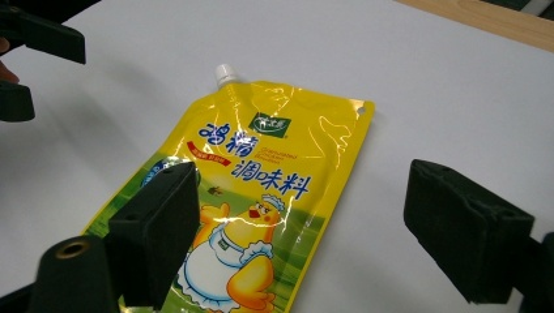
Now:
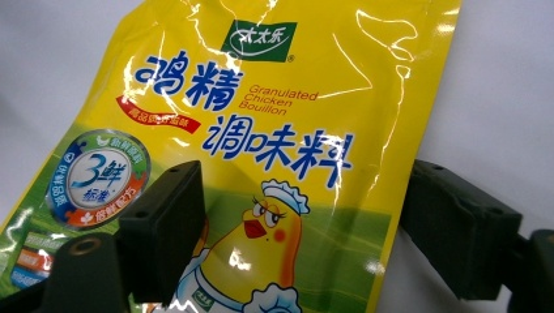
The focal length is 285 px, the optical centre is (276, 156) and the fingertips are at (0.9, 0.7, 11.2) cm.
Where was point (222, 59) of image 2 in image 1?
[248, 131]
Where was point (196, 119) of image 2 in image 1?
[229, 159]
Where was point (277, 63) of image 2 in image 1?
[278, 138]
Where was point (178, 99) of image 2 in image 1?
[220, 148]
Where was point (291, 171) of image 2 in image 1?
[278, 191]
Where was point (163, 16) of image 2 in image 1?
[219, 103]
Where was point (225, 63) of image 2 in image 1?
[249, 133]
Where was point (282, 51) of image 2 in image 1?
[282, 132]
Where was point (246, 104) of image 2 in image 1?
[258, 156]
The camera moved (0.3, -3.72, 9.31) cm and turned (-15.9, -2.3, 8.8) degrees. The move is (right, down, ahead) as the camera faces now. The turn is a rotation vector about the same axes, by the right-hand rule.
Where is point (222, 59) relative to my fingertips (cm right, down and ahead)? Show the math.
In image 1: (248, 131)
Lens distortion: small
With the camera's turn undone = (248, 131) rotated by (15.9, 2.3, -8.8) degrees = (248, 52)
Parallax in x = 248 - 222 = 26 px
Pixels from centre = 248 - 276 = -28 px
Depth = (focal length * move right - pixels from centre * move ahead) / parallax = (285 * 0.3 - (-28) * 9.31) / 26 = (85.5 - (-260.68)) / 26 = 346.18 / 26 = 13.3 cm
Right of the camera = (x - centre x) * depth / focal length = (222 - 276) * 13.3 / 285 = -2.5 cm
Down from the camera = (y - centre y) * depth / focal length = (59 - 156) * 13.3 / 285 = -4.5 cm
Offset = (right, down, depth) - fingertips = (-2.5, -4.5, 13.3) - (0.9, 0.7, 11.2) = (-3.4, -5.2, 2.1) cm
Would closing now pinch that exact spot? no
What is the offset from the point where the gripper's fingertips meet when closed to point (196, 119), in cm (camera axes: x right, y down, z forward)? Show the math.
In image 1: (229, 159)
Lens distortion: small
With the camera's turn undone = (229, 159) rotated by (15.9, 2.3, -8.8) degrees = (234, 85)
Parallax in x = 234 - 196 = 38 px
Pixels from centre = 234 - 276 = -42 px
Depth = (focal length * move right - pixels from centre * move ahead) / parallax = (285 * 0.3 - (-42) * 9.31) / 38 = (85.5 - (-391.02)) / 38 = 476.52 / 38 = 12.5 cm
Right of the camera = (x - centre x) * depth / focal length = (196 - 276) * 12.5 / 285 = -3.5 cm
Down from the camera = (y - centre y) * depth / focal length = (119 - 156) * 12.5 / 285 = -1.6 cm
Offset = (right, down, depth) - fingertips = (-3.5, -1.6, 12.5) - (0.9, 0.7, 11.2) = (-4.4, -2.3, 1.3) cm
Would closing now pinch that exact spot? no
